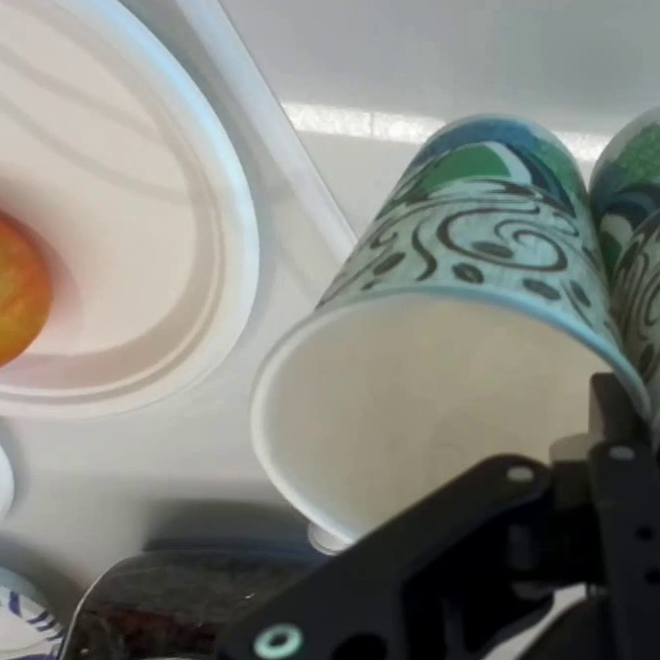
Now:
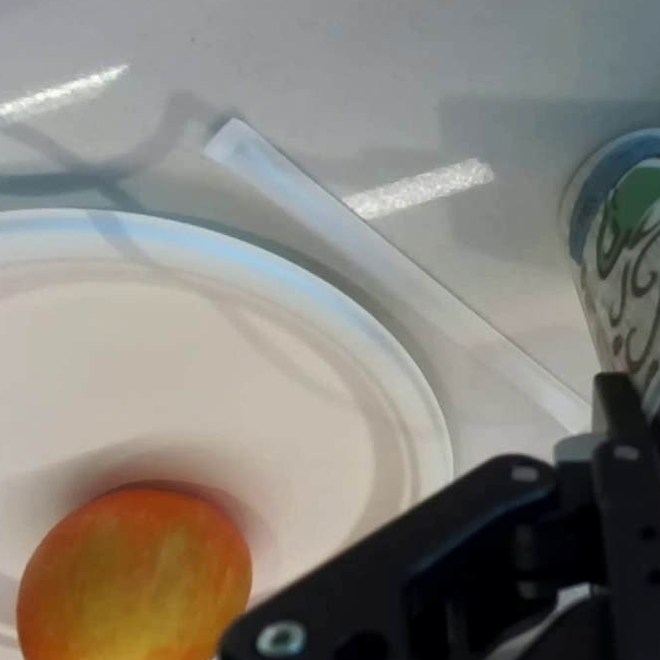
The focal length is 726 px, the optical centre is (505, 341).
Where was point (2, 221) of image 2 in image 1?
out of view
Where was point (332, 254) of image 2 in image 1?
[207, 67]
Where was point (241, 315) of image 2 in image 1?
[112, 86]
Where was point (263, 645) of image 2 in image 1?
on the gripper
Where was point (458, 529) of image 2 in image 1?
on the gripper
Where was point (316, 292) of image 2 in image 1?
[178, 88]
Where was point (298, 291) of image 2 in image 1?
[163, 80]
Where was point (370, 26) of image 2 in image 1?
out of view
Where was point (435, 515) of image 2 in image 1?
on the gripper
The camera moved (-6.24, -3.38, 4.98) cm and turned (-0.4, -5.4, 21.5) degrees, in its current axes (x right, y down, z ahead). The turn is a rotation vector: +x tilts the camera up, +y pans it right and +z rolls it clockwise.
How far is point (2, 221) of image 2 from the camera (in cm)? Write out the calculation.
Match in image 1: out of view, so can't triangulate
Depth ≈ 20.8 cm
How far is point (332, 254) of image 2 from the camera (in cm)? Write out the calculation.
Match in image 1: (207, 67)
Lens distortion: small
Without the rotation = (207, 67) rotated by (0.4, 5.4, -21.5) degrees = (206, 183)
Shift in x = 206 − 332 = -126 px
Pixels from centre = 206 − 505 = -299 px
Depth = (focal length × move right − pixels from centre × move ahead) / shift = (726 × (-6.24) − (-299) × 4.98) / (-126) = (-4530.24 − (-1489.02)) / (-126) = -3041.22 / (-126) = 24.1 cm
